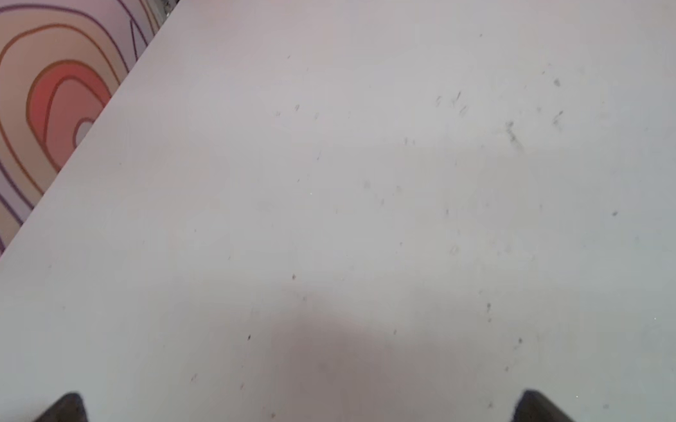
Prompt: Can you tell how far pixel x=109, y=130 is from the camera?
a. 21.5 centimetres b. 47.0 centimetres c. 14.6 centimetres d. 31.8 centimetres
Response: d

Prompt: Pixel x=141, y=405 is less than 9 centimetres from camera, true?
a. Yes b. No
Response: b

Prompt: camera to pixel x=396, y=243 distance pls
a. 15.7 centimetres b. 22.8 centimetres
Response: b

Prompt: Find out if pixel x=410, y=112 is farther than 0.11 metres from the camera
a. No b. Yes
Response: b

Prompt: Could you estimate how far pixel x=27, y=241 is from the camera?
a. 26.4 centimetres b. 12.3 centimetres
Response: a

